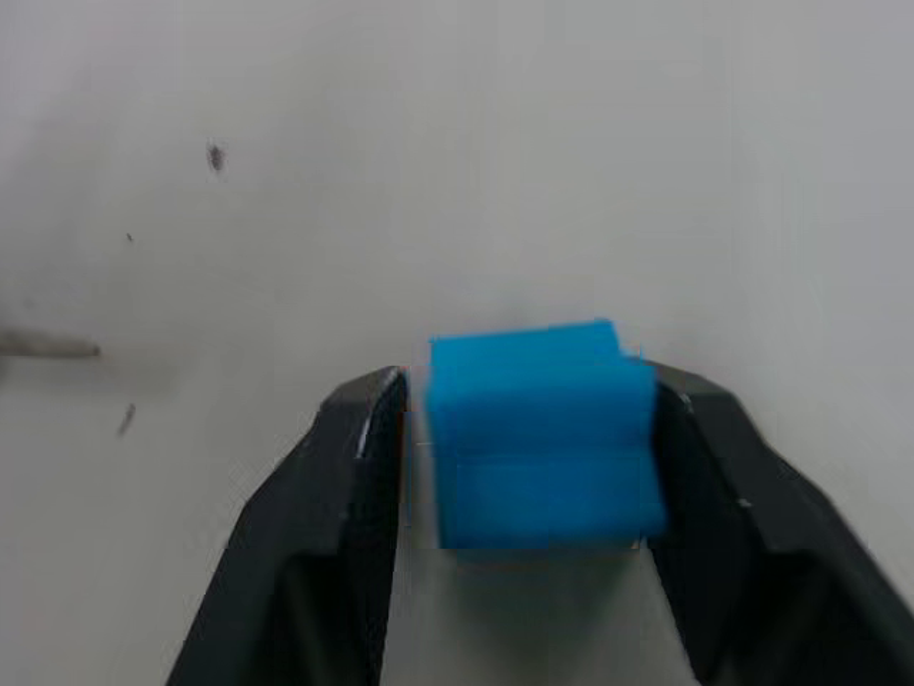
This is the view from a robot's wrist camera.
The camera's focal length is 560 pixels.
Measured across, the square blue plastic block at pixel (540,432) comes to 3.2 cm.
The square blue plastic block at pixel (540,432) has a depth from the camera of 8.1 cm.
